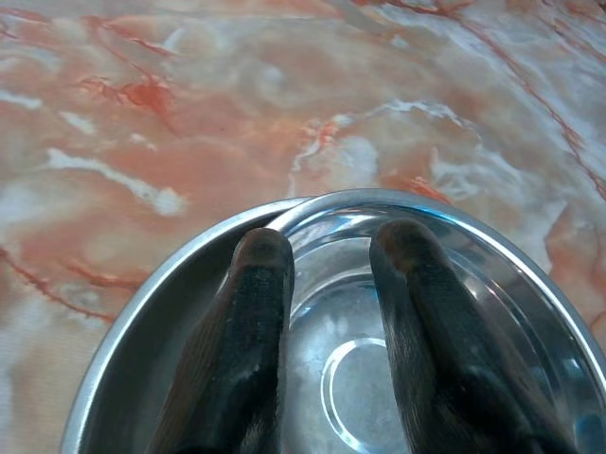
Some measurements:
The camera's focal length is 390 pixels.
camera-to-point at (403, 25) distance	15 in.
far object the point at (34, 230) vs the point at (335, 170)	The point at (335, 170).
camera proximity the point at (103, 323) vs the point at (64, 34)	The point at (103, 323).
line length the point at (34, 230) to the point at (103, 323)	2 in.
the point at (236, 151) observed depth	9 in.
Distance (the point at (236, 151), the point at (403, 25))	10 in.
